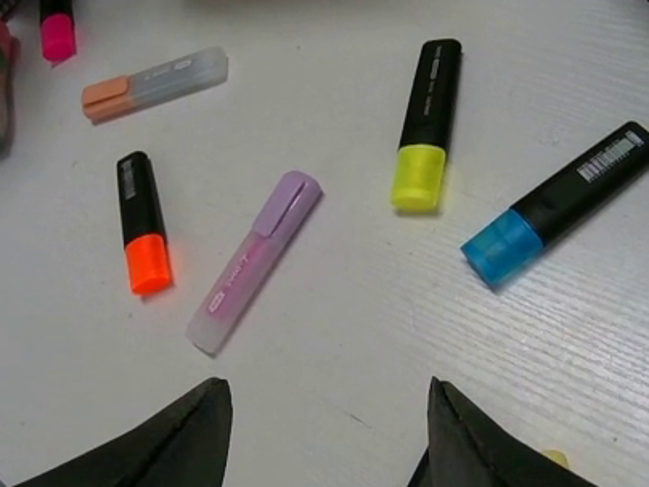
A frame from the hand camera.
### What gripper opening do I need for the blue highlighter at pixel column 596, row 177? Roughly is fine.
The real-world width of the blue highlighter at pixel column 596, row 177 is close to 26 millimeters.

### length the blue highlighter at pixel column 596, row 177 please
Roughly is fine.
The length of the blue highlighter at pixel column 596, row 177 is about 105 millimeters.

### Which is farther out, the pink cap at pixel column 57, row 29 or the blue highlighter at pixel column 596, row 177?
Comparing how far the pink cap at pixel column 57, row 29 and the blue highlighter at pixel column 596, row 177 are from the camera, the farther is the pink cap.

